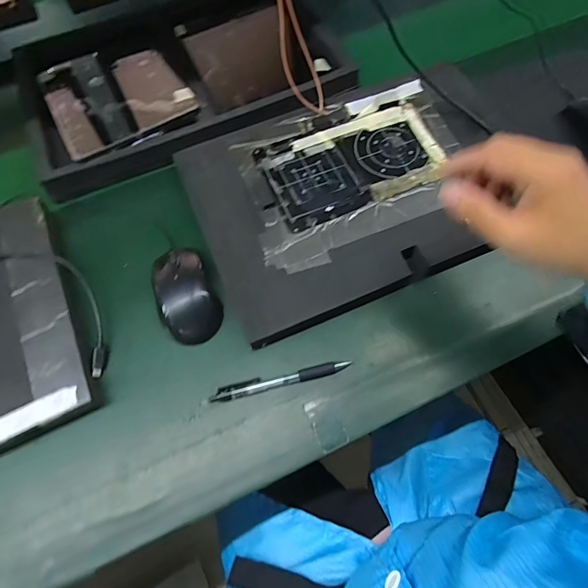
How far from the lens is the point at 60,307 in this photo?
40.8cm

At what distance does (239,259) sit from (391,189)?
7.53 inches

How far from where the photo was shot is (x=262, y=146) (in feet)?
1.58

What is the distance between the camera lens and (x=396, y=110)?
0.50 m

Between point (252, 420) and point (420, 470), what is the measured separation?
29.4cm

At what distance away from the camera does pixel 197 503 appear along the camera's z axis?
0.36m

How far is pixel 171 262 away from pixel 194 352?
0.10 m

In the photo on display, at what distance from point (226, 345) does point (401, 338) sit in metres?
0.18

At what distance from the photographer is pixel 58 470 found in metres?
0.37

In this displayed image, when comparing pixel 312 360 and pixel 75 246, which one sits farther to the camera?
pixel 75 246

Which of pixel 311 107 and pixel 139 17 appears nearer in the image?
pixel 311 107

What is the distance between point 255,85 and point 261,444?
474 mm

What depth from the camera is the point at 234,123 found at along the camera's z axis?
1.624ft

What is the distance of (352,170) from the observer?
46.7 centimetres

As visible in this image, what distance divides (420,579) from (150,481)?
9.91 inches

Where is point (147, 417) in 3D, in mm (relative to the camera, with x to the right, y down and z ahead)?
(-144, 121, 390)

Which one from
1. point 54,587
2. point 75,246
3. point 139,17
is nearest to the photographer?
point 54,587

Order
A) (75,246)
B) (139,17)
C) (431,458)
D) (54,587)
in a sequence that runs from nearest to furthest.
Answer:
(54,587) < (75,246) < (431,458) < (139,17)

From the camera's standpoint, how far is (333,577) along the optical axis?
0.45 meters

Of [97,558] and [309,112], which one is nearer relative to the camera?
[97,558]

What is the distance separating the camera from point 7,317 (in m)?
0.40

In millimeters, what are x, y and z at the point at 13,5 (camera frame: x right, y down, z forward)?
(-388, -399, 550)

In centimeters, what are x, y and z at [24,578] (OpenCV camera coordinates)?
(-22.8, 24.1, 33.6)
